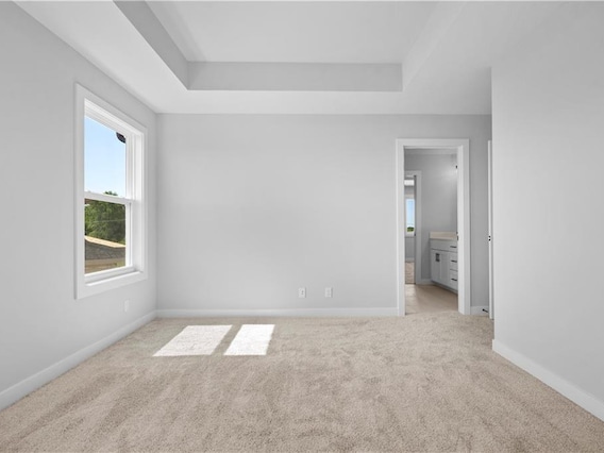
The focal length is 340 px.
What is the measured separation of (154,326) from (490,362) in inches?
128

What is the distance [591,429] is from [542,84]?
2091 mm

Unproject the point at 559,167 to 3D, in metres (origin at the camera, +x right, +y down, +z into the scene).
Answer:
(1.64, -0.38, 2.08)

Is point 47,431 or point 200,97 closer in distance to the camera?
point 47,431

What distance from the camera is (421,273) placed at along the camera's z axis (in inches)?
254

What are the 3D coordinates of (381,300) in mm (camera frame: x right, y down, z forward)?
(965, 897, 4046)

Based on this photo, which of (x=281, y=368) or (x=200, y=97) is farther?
(x=200, y=97)

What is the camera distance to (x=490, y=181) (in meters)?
3.82

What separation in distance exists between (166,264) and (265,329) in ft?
4.92

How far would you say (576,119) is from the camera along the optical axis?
195 cm

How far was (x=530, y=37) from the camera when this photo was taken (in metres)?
2.33

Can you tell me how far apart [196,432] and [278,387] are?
609 mm

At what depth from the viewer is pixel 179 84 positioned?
3.26 meters

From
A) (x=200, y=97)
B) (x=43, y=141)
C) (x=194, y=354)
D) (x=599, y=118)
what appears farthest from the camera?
(x=200, y=97)

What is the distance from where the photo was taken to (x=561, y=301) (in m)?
2.08

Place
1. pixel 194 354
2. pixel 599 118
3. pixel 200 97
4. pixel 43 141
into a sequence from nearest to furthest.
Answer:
pixel 599 118 → pixel 43 141 → pixel 194 354 → pixel 200 97

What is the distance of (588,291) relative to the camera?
1874 mm

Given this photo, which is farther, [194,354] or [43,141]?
[194,354]

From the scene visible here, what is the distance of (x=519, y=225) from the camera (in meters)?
2.48

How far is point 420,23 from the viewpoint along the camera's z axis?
2715 mm

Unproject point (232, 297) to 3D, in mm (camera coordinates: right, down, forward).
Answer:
(-834, 853, 4087)

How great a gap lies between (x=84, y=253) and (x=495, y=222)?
3.42 metres

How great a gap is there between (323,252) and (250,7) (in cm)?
257
